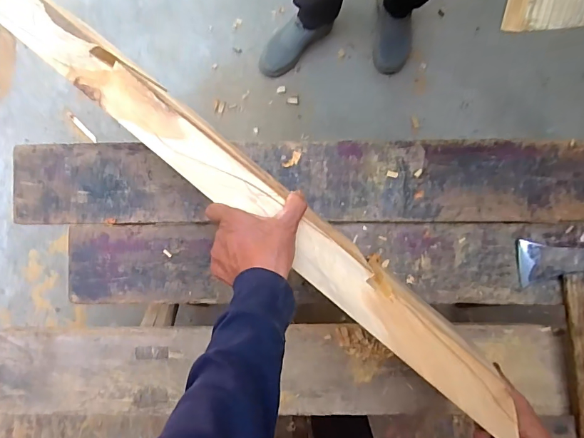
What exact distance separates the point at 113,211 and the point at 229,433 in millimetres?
538

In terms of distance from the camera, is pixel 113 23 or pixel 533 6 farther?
pixel 113 23

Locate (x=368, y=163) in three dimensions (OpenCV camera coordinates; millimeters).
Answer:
(134, -97, 779)

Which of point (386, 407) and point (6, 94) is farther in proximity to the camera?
point (6, 94)

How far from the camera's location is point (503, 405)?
0.486 m

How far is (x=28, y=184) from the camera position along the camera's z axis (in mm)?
724

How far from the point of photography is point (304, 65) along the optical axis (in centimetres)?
137.1

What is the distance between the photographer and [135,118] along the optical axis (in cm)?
49.6

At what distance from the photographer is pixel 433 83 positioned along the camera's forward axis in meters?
1.437

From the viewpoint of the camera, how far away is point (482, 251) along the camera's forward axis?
774 mm

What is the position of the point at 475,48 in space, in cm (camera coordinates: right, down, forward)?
(59.1, -55.2, 148.0)

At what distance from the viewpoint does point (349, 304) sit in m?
0.491

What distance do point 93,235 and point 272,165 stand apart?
1.163 feet

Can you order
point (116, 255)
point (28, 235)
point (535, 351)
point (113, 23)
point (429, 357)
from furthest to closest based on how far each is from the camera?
1. point (113, 23)
2. point (28, 235)
3. point (535, 351)
4. point (116, 255)
5. point (429, 357)

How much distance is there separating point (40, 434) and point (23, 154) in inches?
37.47

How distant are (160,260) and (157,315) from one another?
0.580 feet

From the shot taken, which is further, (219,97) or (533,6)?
(219,97)

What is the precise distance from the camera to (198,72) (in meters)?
1.344

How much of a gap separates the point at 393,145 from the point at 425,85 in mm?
745

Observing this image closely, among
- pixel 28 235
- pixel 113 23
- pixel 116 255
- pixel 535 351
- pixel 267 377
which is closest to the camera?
pixel 267 377

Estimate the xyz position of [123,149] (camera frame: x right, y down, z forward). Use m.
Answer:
(-0.319, -0.128, 0.746)

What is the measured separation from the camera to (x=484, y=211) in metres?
0.787

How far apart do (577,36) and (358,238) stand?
1.303 meters
